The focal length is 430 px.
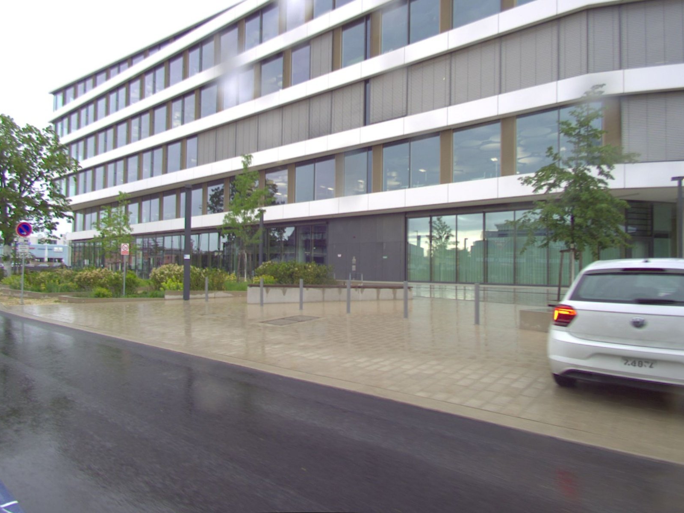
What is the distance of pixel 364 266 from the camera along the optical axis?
29.7 meters

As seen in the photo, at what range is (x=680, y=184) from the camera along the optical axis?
19.4 meters

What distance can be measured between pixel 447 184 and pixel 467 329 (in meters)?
16.9

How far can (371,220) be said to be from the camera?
1155 inches

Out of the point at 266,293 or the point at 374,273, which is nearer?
the point at 266,293

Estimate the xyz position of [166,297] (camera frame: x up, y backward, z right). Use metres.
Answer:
(-1.62, -16.98, -7.16)

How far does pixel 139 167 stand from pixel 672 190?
147 ft

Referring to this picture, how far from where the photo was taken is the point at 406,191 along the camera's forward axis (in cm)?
2590

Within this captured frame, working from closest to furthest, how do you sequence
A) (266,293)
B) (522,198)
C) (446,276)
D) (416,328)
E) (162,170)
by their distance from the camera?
(416,328) < (266,293) < (522,198) < (446,276) < (162,170)

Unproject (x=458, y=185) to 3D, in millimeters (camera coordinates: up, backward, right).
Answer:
(3804, -23993, 6365)

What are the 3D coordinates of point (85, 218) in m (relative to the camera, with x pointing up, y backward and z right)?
(5.14, -57.09, -35.66)

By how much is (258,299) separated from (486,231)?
15.3 m

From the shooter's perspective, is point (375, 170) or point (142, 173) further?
point (142, 173)

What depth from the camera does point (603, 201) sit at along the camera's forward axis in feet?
45.1

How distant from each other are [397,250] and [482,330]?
1924cm

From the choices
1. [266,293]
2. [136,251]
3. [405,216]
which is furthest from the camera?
[405,216]

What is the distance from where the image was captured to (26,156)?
3354 cm

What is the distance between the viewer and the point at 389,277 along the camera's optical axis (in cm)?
2851

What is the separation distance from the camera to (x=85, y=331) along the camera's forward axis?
9564 mm

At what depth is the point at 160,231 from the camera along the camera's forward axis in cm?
4350

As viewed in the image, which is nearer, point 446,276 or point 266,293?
point 266,293

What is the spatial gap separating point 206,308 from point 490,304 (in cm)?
980

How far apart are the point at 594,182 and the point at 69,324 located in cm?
1642
